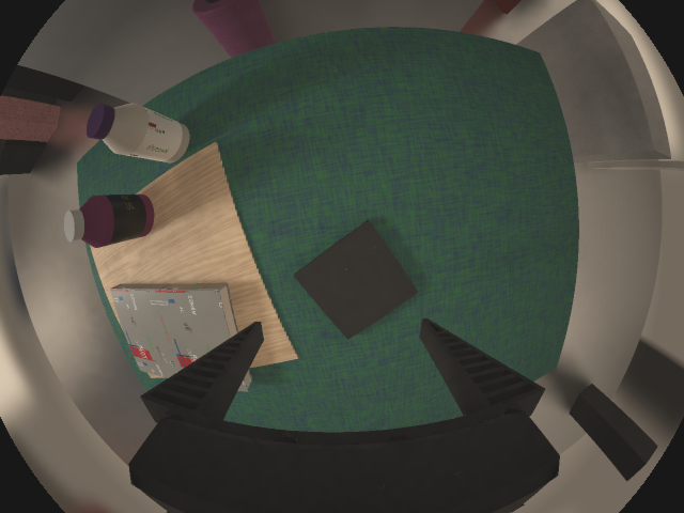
> Compare the book located at x=174, y=324 with the bottle located at x=138, y=131: which one is closer to the camera?
bottle
> How much farther into the scene does the point at x=375, y=406 lie than the tile located at x=356, y=280? [meters]
0.052
> Between the point at x=135, y=332 and the point at x=267, y=63, which is further from where the shot was taken?
point at x=135, y=332
> Need depth of the point at x=218, y=164 from the camera. [meters]
0.213
> Range to the point at x=516, y=248? [meters]
0.240
> Depth estimate for the point at x=316, y=110, please. [meters]
0.207
> What's the z-distance of the point at x=494, y=59 from the camera? [meters]
0.185
> Could you tell me how far apart the book located at x=174, y=324 and the tile located at x=356, y=280 really are? [meters]
0.227
